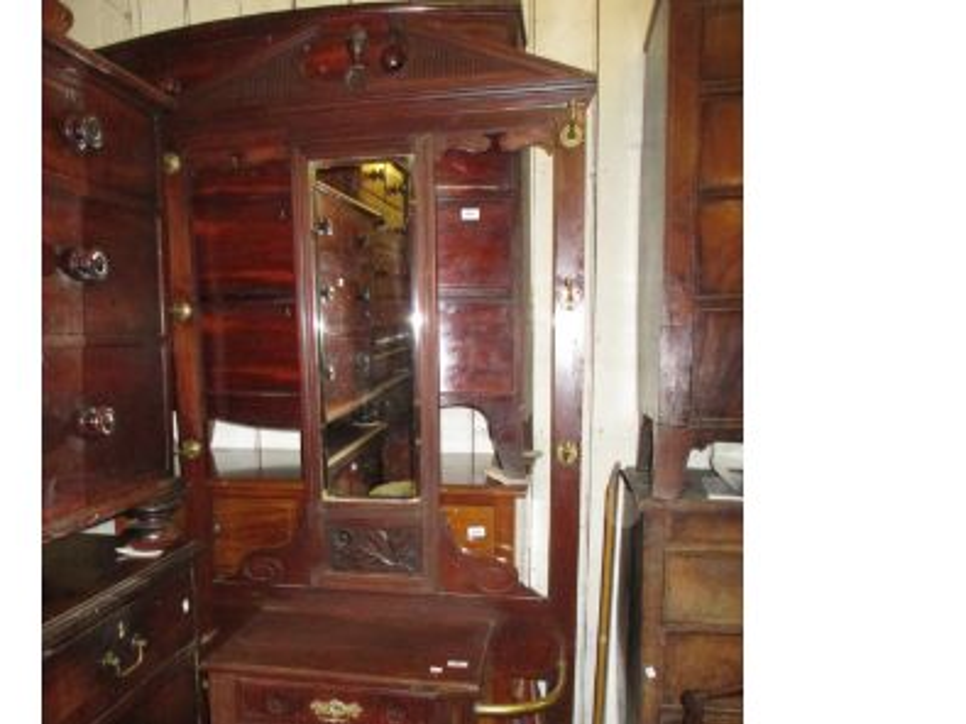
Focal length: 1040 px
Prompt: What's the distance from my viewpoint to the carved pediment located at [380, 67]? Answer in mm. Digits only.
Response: 2362

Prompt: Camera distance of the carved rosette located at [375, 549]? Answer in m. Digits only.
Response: 2.527

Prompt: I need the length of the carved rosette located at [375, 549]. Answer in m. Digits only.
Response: 0.215

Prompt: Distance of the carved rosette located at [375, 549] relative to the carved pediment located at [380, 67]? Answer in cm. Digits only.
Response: 112.0

